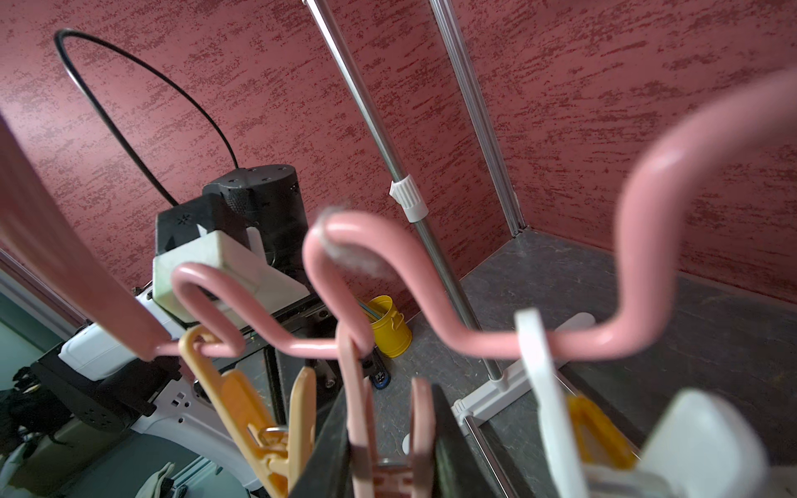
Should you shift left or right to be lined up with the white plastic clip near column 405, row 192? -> right
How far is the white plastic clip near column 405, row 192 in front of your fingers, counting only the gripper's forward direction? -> 0.254 m
